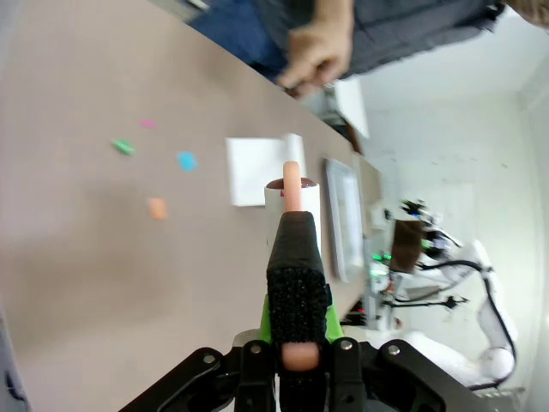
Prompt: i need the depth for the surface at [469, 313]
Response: Close to 3210 mm.

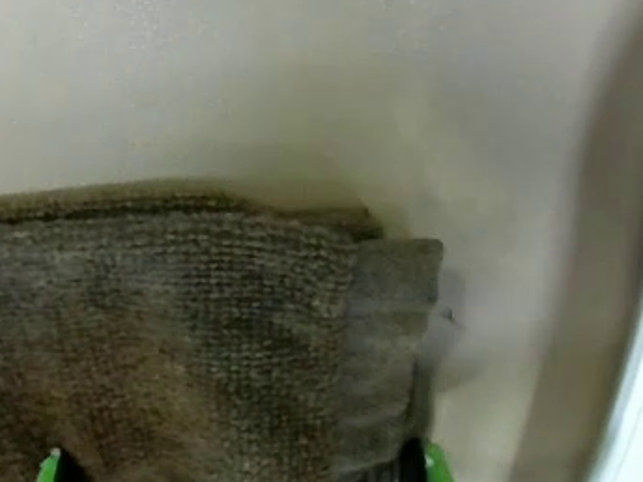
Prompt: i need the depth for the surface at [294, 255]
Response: Close to 115 mm.

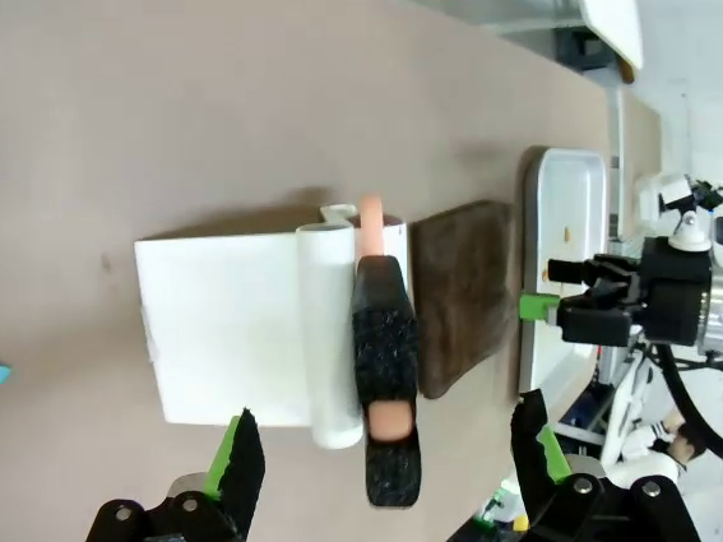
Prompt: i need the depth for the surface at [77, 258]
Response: Close to 195 mm.

